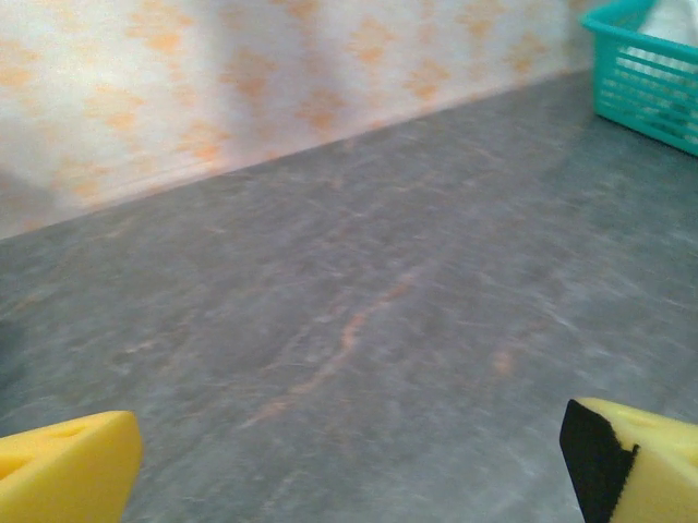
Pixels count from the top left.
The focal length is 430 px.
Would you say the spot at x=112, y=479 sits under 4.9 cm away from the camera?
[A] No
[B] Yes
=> [A] No
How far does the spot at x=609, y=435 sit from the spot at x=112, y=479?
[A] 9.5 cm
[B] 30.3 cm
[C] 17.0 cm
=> [A] 9.5 cm
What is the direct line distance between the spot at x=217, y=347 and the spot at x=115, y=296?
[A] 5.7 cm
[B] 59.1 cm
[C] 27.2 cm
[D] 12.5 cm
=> [D] 12.5 cm
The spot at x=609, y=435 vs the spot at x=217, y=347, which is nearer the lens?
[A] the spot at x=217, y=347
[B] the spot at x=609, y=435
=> [B] the spot at x=609, y=435
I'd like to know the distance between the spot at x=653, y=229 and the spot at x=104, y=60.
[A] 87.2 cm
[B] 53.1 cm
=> [B] 53.1 cm
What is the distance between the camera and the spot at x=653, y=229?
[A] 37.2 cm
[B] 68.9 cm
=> [A] 37.2 cm
